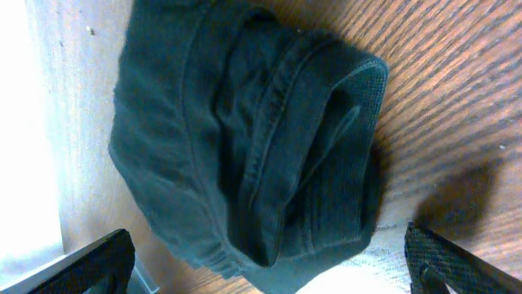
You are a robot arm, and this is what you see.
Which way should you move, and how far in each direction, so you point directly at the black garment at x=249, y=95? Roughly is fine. Left 0 inches / up 2 inches
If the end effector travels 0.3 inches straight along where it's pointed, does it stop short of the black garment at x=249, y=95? Yes
